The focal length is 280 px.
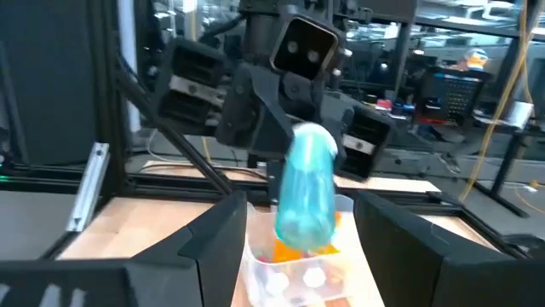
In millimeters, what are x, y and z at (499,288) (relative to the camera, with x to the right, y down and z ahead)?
(36, 22, 44)

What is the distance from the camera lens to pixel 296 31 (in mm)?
188

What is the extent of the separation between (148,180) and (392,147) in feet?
11.386

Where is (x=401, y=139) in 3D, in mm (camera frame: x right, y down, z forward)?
(1569, -181, 3507)

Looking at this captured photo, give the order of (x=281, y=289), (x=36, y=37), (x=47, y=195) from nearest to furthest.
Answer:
(x=281, y=289) → (x=47, y=195) → (x=36, y=37)

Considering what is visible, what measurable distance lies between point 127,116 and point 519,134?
3.048 metres

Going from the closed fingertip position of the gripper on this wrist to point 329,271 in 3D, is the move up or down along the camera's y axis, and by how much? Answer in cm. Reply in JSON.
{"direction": "down", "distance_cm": 12.4}

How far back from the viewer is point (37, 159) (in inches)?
86.46

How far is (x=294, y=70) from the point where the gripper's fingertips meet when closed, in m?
0.116

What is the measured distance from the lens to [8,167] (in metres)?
0.525

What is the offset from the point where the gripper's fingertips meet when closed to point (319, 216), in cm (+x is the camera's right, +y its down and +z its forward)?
(0.7, 0.8, 0.8)

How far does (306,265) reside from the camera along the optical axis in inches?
12.29

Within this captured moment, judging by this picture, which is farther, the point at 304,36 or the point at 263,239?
the point at 263,239

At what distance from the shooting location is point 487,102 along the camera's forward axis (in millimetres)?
2437

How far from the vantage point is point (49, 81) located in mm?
2047

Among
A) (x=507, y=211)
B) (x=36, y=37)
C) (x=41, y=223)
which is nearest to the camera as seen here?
(x=41, y=223)

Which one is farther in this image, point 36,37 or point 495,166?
point 495,166

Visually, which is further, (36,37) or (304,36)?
(36,37)

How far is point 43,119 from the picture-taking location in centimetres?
211.5

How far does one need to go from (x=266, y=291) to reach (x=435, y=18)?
13.059 ft

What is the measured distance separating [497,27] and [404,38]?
110.3 cm

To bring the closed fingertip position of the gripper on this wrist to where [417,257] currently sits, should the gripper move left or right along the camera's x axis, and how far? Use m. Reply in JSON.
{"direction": "right", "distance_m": 0.023}

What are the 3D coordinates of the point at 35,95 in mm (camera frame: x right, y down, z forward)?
(-1832, -434, 2052)

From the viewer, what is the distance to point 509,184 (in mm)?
3226

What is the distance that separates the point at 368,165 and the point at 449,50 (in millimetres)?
3938

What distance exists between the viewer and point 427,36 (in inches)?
132.58
